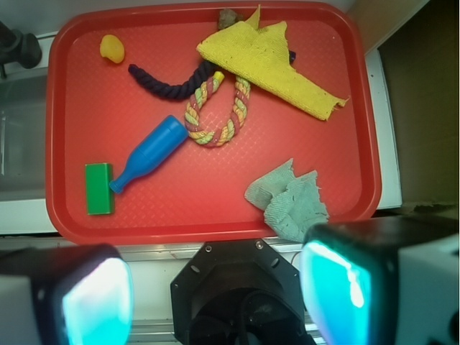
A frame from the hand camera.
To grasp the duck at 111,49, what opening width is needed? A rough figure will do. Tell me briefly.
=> 30 millimetres or so.
